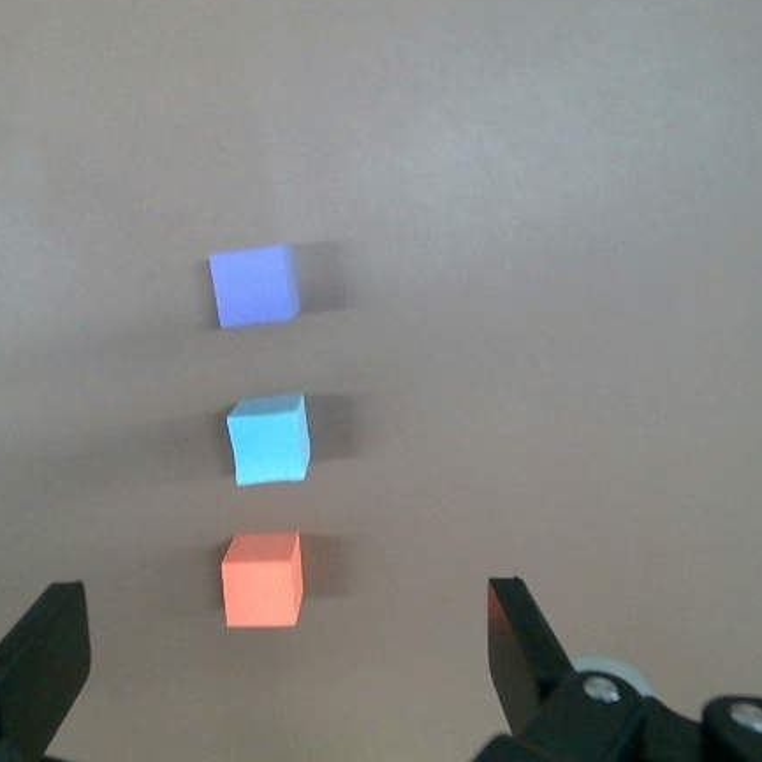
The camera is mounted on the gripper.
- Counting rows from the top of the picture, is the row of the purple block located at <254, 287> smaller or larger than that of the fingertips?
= Smaller
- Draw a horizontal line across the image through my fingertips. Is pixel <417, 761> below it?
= Yes
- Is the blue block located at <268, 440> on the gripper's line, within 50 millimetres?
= No
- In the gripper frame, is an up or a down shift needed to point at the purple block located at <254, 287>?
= up
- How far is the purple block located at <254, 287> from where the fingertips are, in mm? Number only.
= 399
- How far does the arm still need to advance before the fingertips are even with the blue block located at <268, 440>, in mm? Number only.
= 400
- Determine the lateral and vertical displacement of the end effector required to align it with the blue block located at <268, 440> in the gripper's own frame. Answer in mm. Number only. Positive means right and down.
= [-40, 69]
